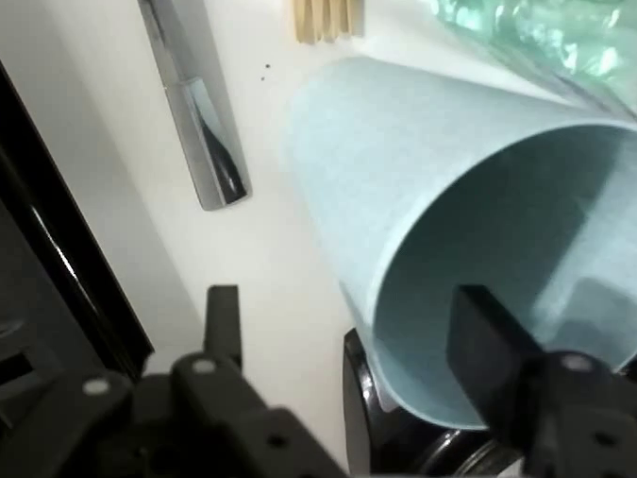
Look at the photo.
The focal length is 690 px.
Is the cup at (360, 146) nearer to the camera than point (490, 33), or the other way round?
cup at (360, 146)

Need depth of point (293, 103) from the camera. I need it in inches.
10.6

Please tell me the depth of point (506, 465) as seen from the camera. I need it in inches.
12.5

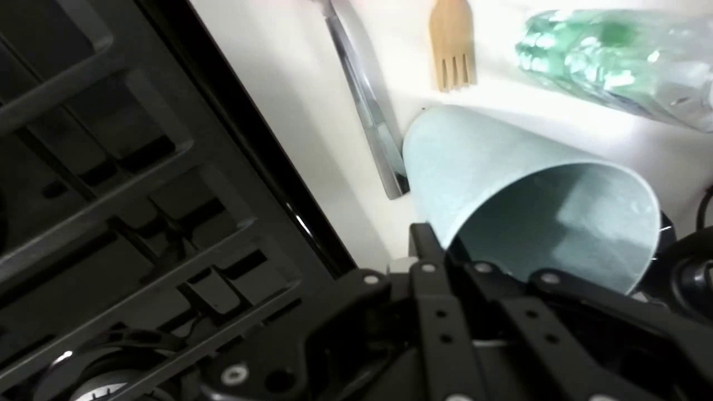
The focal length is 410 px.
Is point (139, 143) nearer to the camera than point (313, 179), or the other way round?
point (139, 143)

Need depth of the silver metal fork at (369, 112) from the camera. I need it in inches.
9.7

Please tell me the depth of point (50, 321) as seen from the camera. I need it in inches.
9.8

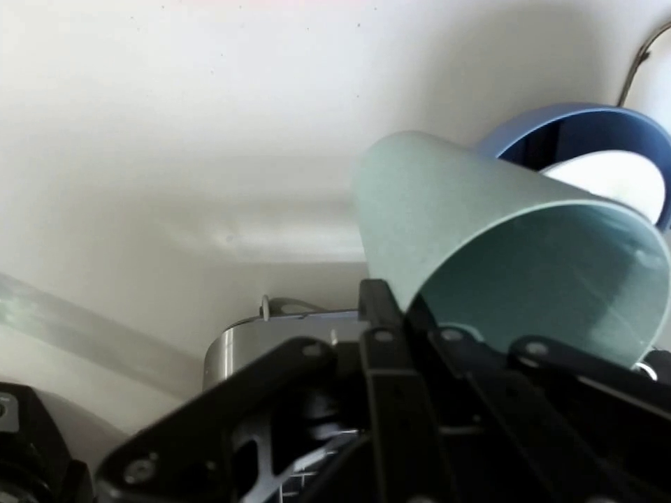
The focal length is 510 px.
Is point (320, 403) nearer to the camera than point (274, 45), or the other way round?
point (320, 403)

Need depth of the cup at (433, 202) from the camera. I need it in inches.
7.2

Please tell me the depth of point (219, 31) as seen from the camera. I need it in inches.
13.5

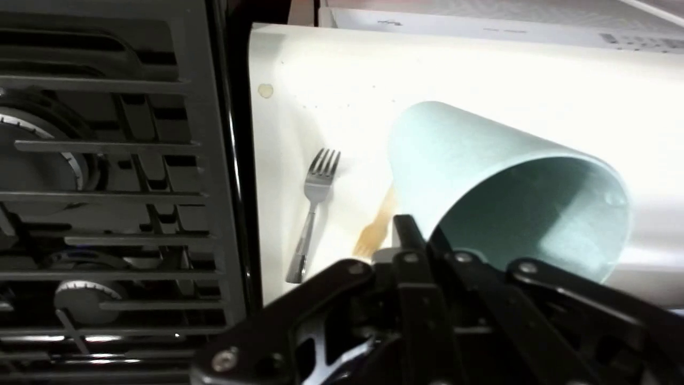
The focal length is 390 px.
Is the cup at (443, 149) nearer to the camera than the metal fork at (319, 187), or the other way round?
cup

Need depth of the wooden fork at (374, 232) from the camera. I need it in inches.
16.6

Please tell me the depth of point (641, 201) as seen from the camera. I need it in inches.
16.4

